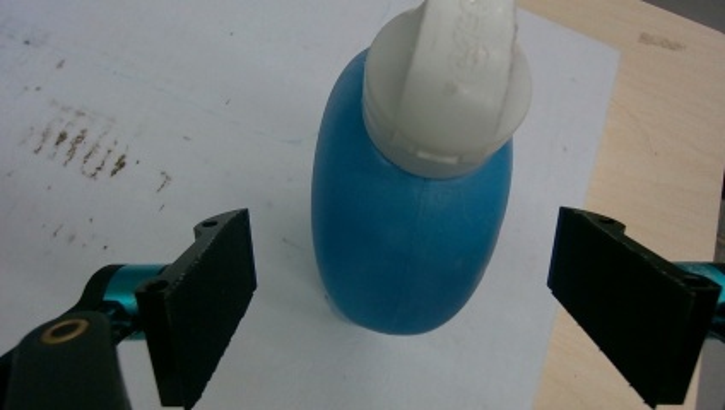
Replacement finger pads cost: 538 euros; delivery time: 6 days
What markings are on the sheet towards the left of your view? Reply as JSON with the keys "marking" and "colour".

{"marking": "short smudged streaks", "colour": "brown"}

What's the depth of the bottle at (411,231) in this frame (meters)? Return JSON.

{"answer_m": 0.082}

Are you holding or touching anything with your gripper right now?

No, my gripper is open and isn't holding anything.

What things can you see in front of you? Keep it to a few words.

Bottle, paper sheet, wooden surface, gripper fingers

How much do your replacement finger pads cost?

The replacement finger pads cost 538 euros.

